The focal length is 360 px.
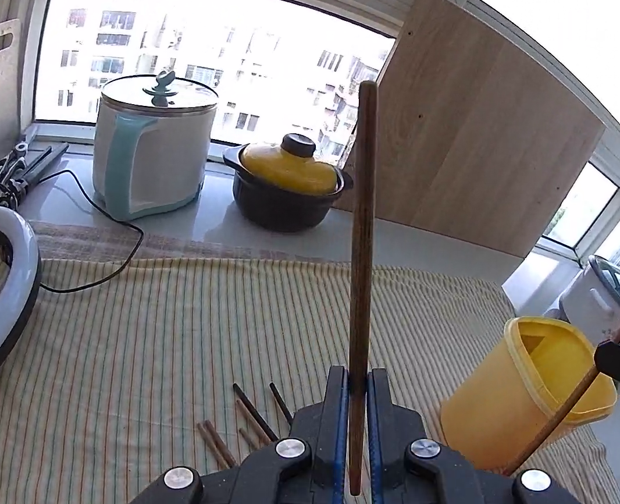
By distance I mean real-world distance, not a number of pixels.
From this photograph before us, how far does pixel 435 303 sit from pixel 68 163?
0.619 m

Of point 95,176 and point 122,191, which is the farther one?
point 95,176

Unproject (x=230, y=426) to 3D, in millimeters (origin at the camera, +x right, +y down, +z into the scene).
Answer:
(-70, 142, 267)

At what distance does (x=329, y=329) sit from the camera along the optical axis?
0.391 m

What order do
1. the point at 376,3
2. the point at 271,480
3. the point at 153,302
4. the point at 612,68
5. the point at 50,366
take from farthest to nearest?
the point at 612,68 → the point at 376,3 → the point at 153,302 → the point at 50,366 → the point at 271,480

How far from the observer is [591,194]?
0.867 metres

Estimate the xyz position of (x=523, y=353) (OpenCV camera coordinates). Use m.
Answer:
(0.169, 0.079, 0.241)

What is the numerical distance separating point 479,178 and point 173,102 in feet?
1.822

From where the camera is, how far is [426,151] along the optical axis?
1.931ft

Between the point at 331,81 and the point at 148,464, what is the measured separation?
61.6 cm

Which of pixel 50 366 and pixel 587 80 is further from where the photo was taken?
pixel 587 80

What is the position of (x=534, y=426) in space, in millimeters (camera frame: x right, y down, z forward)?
(178, 137, 220)

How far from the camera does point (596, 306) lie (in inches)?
19.30

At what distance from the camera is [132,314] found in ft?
1.045

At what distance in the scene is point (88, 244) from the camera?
14.46 inches

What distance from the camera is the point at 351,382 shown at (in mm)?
112

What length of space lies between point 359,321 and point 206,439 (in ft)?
0.707

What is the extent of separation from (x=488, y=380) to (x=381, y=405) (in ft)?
0.784

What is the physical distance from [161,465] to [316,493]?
22.3 cm

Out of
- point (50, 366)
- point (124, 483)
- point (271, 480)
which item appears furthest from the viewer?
point (50, 366)

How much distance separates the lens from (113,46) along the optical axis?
0.472 m

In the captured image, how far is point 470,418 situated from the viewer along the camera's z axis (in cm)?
28.4

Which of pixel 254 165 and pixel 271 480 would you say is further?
pixel 254 165
